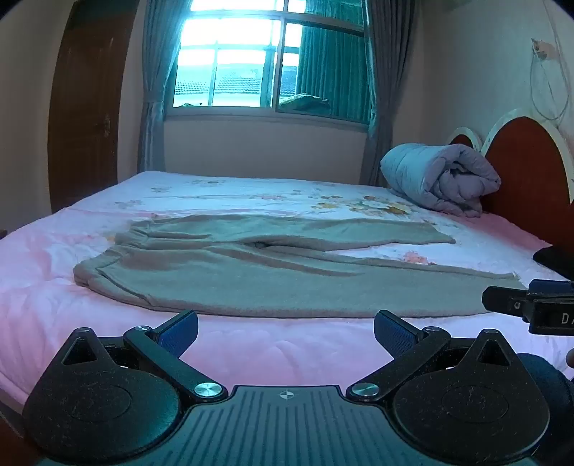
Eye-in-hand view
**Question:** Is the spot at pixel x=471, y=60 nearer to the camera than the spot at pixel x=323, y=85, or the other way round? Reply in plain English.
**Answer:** The spot at pixel x=323, y=85 and the spot at pixel x=471, y=60 differ in depth, and the closer of them is the spot at pixel x=471, y=60.

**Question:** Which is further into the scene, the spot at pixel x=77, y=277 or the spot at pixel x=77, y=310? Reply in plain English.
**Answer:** Between the spot at pixel x=77, y=277 and the spot at pixel x=77, y=310, the object deeper in the scene is the spot at pixel x=77, y=277.

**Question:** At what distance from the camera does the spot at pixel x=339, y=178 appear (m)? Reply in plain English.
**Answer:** The spot at pixel x=339, y=178 has a depth from the camera of 2.015 m.

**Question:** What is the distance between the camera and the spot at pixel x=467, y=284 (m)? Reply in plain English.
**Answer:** The z-distance from the camera to the spot at pixel x=467, y=284 is 0.441 m.

